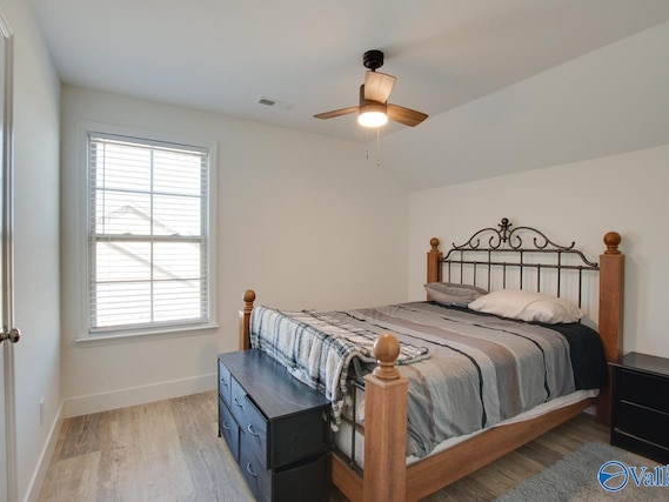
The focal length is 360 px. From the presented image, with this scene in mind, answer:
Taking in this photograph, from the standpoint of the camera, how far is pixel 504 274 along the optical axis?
3.56 m

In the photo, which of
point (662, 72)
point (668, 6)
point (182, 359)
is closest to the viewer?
point (668, 6)

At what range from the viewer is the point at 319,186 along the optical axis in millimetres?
3923

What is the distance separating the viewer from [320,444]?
66.8 inches

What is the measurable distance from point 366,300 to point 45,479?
10.2 feet

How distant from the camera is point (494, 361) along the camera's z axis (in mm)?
1995

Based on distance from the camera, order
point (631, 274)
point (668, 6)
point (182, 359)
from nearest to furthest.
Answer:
point (668, 6) → point (631, 274) → point (182, 359)

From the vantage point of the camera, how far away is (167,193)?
10.4 ft

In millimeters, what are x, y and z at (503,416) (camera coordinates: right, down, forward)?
(927, 908, 1942)

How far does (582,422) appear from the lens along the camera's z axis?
274 centimetres

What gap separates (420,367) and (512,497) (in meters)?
0.91

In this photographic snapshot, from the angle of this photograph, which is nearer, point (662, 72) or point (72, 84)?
point (662, 72)

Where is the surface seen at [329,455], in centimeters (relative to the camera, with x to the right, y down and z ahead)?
(-2, 100, 174)

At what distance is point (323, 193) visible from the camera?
3.96 m

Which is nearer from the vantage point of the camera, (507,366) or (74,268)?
(507,366)

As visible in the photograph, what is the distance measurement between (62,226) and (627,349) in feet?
14.5

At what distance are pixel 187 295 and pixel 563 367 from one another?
303 centimetres

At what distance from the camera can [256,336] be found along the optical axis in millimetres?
2606

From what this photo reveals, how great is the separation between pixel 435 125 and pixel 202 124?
7.20 ft

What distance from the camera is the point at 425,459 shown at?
1.68m

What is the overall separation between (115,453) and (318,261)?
2.35 m

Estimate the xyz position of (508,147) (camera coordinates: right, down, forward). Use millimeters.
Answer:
(1586, -943, 3230)

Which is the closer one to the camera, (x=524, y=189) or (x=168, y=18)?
(x=168, y=18)
